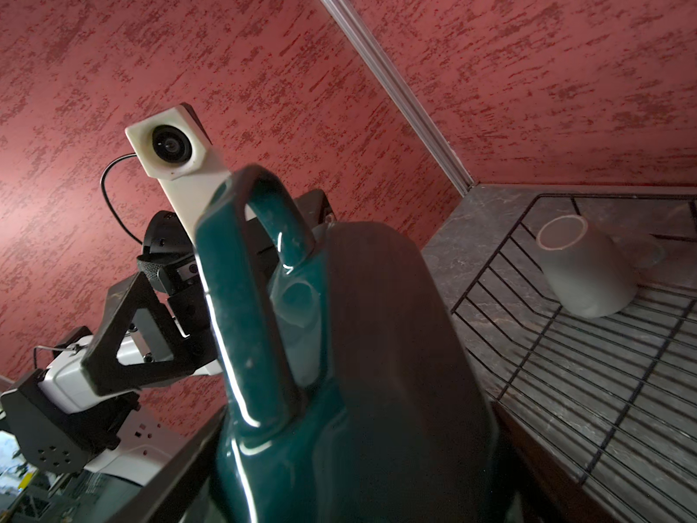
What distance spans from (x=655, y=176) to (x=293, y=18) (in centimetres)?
71.4

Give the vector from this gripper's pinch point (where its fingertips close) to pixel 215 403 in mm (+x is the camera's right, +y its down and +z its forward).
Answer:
(-339, 289, 670)

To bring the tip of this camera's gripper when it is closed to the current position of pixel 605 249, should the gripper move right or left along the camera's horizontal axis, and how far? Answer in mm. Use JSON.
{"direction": "right", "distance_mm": 281}

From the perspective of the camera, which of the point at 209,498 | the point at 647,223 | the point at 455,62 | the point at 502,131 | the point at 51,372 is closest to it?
the point at 209,498

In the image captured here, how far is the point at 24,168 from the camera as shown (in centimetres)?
55.4

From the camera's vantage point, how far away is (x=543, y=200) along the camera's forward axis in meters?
0.56

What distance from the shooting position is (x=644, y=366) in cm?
31.3

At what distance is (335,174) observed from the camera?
723 millimetres

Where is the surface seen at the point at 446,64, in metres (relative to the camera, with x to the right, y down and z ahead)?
(0.188, -0.354, 0.551)

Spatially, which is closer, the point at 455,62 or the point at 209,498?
the point at 209,498

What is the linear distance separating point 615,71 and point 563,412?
39.8 centimetres

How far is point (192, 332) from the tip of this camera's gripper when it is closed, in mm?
149

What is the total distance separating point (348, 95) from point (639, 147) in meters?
0.55

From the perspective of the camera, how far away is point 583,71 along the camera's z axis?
38.5cm

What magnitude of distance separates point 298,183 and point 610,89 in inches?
22.48

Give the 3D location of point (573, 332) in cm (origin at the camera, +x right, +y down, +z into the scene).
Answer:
(29.8, 8.8, 38.4)

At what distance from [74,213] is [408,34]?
737 millimetres

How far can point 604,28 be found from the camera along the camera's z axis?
13.02 inches

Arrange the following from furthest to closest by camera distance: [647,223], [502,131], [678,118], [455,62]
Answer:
1. [502,131]
2. [455,62]
3. [647,223]
4. [678,118]

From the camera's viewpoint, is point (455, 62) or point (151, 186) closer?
point (455, 62)

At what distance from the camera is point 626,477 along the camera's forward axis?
0.906ft

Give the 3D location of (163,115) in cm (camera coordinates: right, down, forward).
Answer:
(-10.2, -7.6, 16.3)

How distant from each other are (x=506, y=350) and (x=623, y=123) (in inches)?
13.48

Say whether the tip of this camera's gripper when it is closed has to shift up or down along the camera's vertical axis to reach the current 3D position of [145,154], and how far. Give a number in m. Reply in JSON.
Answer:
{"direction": "up", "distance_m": 0.105}

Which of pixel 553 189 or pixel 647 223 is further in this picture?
pixel 553 189

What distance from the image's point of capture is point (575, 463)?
30.4 cm

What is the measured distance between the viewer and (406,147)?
2.499ft
